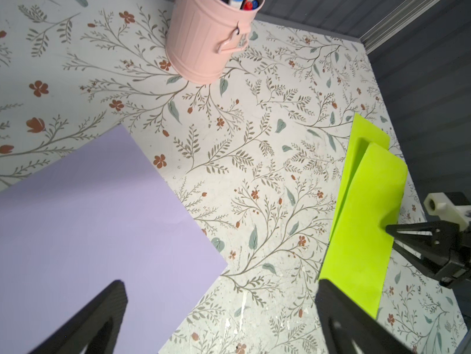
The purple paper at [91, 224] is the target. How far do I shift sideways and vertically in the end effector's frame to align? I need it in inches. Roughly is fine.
Left: 5 in, down: 2 in.

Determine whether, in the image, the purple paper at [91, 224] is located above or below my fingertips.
Above.

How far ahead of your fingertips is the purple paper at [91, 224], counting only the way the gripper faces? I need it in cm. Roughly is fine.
About 10 cm.

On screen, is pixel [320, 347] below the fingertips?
Yes.

